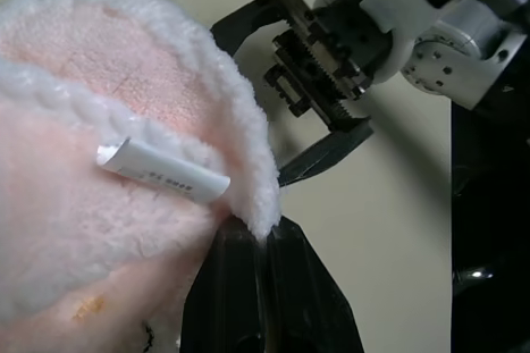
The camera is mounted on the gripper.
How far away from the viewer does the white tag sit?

Along the camera's viewing axis, the white tag is 11.0 cm out.

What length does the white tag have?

In real life, the white tag is about 3.4 cm long.

